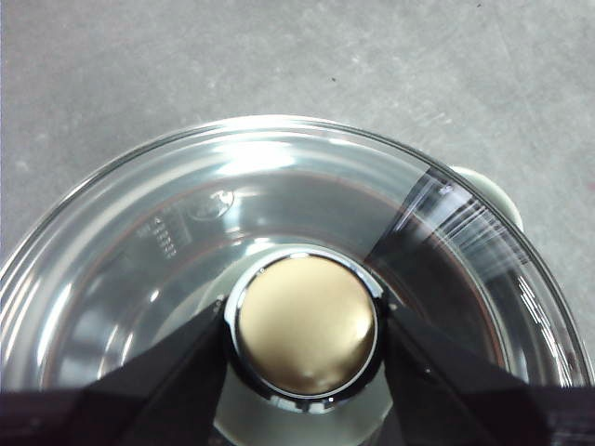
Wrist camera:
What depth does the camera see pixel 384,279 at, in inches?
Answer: ~7.8 in
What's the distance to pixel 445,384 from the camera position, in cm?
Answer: ~8.0 cm
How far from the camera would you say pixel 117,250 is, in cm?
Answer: ~17.8 cm
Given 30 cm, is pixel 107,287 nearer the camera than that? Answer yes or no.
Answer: yes
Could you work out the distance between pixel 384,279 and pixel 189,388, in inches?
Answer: ~4.9 in
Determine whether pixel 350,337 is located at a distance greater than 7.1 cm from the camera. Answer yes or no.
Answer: yes
